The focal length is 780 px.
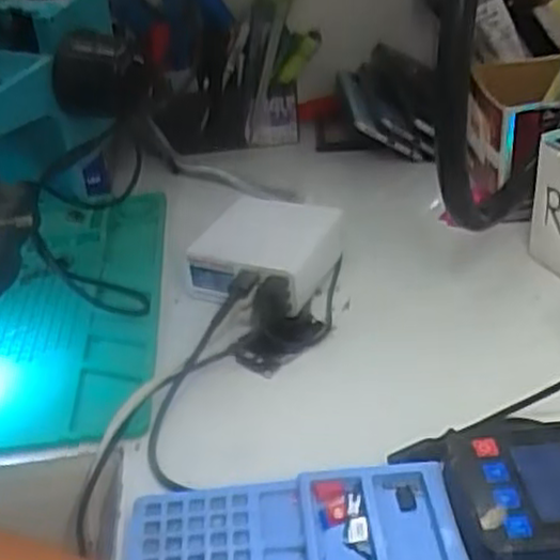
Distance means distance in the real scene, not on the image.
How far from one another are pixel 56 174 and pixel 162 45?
0.32 meters

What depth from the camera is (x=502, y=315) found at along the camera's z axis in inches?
20.61

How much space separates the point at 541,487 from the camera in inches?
13.74

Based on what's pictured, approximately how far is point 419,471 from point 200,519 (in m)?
0.11

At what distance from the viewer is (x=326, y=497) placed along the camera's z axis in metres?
0.38

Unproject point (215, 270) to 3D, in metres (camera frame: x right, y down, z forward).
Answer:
(-0.045, -0.006, 0.542)

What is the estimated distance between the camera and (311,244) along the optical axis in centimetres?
57.0

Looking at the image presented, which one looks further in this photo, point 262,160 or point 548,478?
point 262,160

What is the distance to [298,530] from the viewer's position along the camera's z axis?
14.45 inches

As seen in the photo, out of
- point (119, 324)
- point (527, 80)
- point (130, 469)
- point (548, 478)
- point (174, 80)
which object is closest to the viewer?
point (548, 478)

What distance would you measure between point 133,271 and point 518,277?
284 millimetres

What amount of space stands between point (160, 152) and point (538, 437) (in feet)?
1.66

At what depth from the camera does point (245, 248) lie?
0.57m

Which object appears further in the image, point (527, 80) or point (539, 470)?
point (527, 80)

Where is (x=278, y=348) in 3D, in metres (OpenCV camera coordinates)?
(-0.001, 0.044, 0.505)

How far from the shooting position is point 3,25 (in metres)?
0.49

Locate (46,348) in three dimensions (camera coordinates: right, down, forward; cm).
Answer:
(-15.7, 4.6, 52.4)

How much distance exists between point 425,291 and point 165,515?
26.0 cm

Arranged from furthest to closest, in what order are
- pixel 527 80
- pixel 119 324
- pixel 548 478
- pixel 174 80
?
pixel 174 80
pixel 527 80
pixel 119 324
pixel 548 478

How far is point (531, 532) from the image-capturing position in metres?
0.33

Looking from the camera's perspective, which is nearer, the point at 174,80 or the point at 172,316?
the point at 172,316

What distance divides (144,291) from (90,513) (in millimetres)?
185

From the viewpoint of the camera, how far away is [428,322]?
53.6cm
